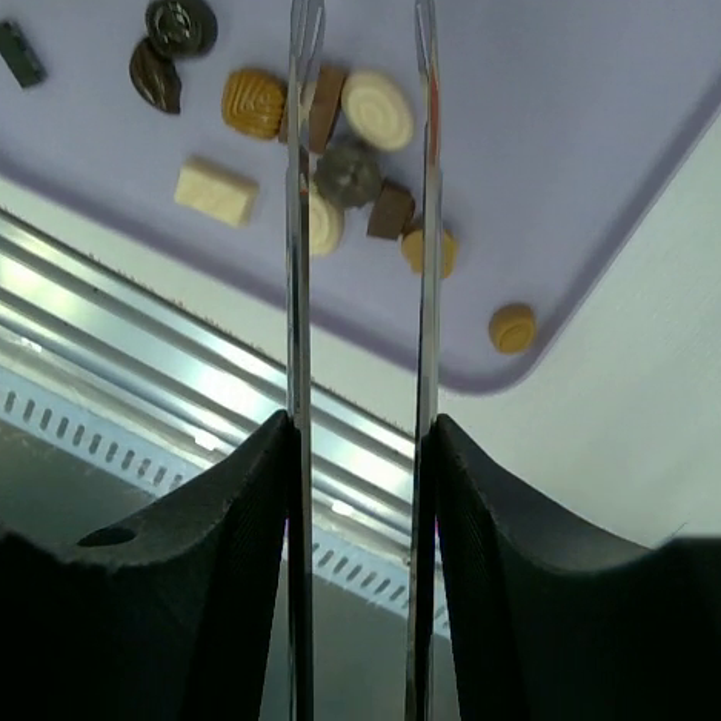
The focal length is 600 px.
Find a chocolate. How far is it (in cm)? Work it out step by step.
Pixel: (157, 82)
Edge pixels: (141, 95), (172, 65)
Span in pixels = √((172 − 141)² + (95 − 65)²) = 43 px
Real span ≈ 1.9 cm
Distance = focal length × real span / span in pixels = 600 × 1.9 / 43 = 26.5 cm
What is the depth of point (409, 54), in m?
0.26
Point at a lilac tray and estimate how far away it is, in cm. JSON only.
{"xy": [583, 89], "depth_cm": 25.7}
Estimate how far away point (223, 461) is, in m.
0.11
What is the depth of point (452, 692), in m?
0.45
